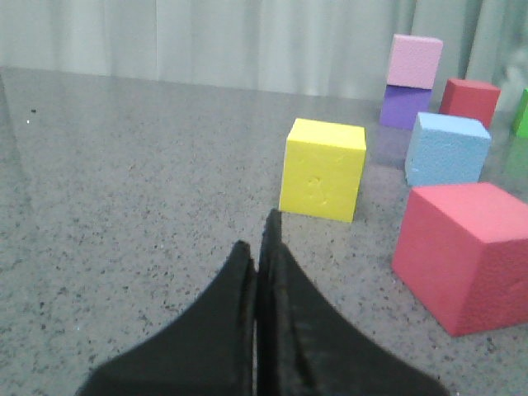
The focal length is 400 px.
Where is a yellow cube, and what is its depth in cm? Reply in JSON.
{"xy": [322, 169], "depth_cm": 31.1}
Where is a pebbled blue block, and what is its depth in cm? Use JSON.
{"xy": [445, 148], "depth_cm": 37.8}
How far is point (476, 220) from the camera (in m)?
0.216
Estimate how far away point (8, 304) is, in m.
0.216
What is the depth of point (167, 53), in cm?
72.7
